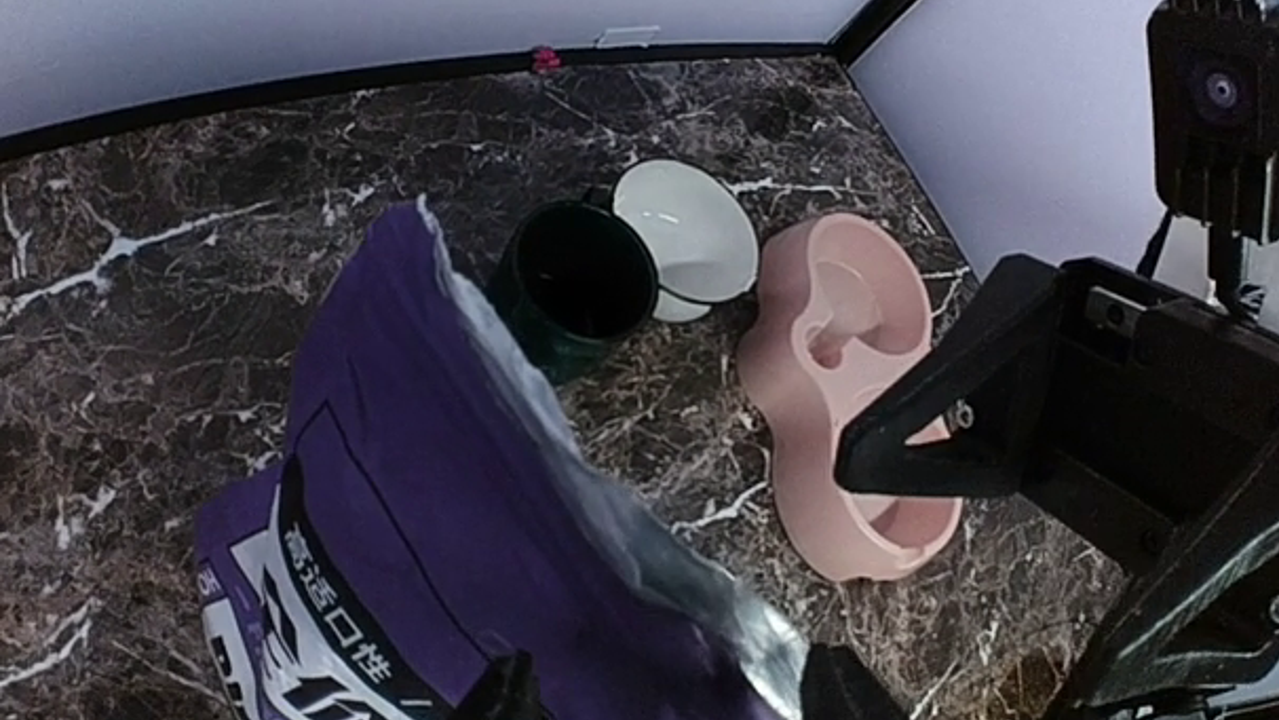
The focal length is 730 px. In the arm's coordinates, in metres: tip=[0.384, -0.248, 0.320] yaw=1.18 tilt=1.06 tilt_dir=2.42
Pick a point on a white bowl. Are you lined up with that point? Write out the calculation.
White bowl: at (686, 216)
Going straight down, the gripper lands at: (384, 680)
Offset right in the image ≈ 0.157 m
Offset up in the image ≈ 0.314 m
Image right, in the arm's axes = (cos(yaw), sin(yaw)) = (cos(1.18), sin(1.18)) = (0.381, 0.925)
Image up, in the arm's axes = (-sin(yaw), cos(yaw)) = (-0.925, 0.381)
Move = offset right × image right + offset up × image up = 0.157 × (0.381, 0.925) + 0.314 × (-0.925, 0.381) = (-0.231, 0.265) m
New position = tip + move = (0.384, -0.248) + (-0.231, 0.265) = (0.153, 0.017) m
Length of the move = √((-0.231)² + 0.265²) = 0.352 m
Lined up (within 0.02 m)? 0.352 ≥ 0.02, so no
